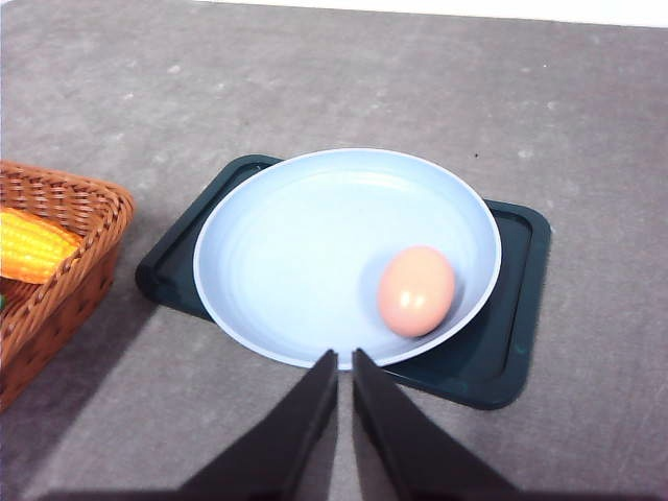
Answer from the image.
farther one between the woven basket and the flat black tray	woven basket
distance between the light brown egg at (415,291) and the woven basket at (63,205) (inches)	9.9
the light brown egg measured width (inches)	1.7
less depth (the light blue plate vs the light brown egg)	light brown egg
